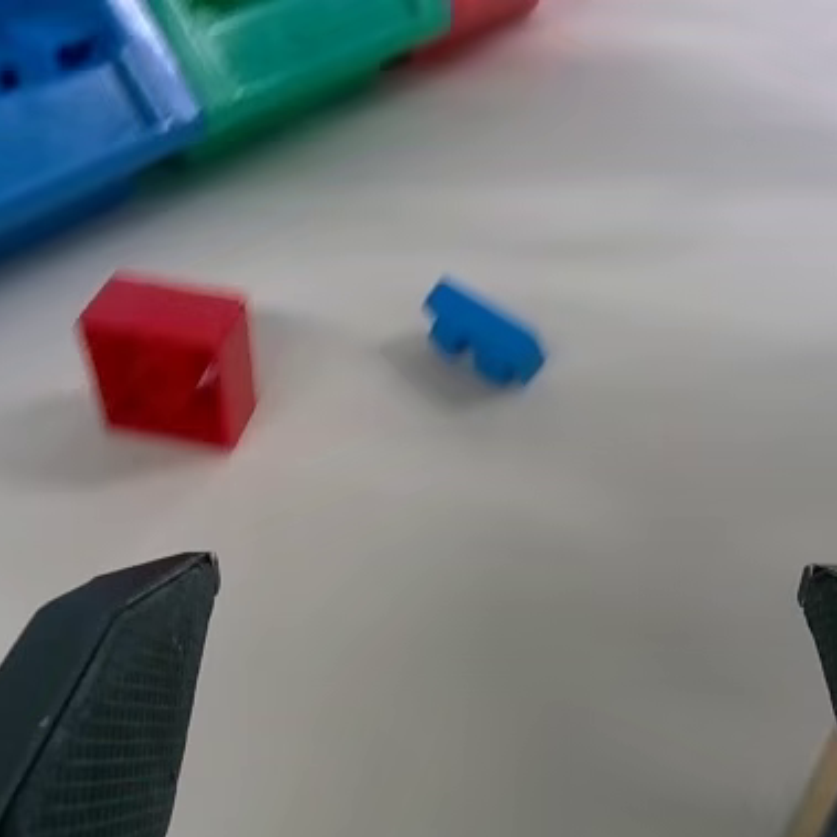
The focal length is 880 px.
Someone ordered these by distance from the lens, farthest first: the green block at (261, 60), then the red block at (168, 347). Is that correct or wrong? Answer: correct
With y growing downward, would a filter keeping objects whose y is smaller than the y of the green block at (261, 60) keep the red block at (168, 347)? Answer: no
